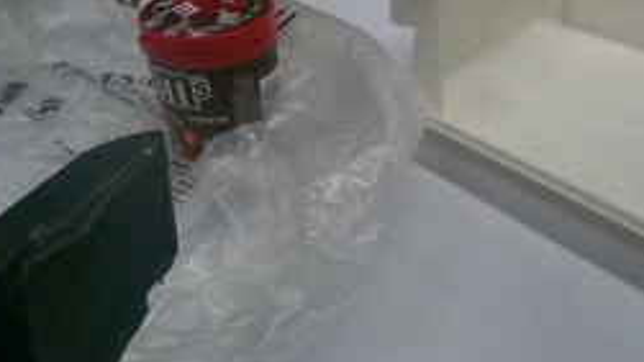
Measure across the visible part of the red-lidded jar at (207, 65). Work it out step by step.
Real size ≈ 6.1 cm
Opposite edges: (153, 84), (275, 44)
Size in pixels = √((275 − 153)² + (84 − 44)²) = 128 px
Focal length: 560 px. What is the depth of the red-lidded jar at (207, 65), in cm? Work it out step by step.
Distance from the camera = focal length × real size / size in pixels = 560 × 6.1 / 128 = 26.7 cm
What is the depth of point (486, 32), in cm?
37.2
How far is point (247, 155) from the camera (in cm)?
23.7
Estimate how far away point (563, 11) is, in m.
0.419
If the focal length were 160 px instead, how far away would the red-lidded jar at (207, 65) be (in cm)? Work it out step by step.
Distance from the camera = focal length × real size / size in pixels = 160 × 6.1 / 128 = 7.6 cm
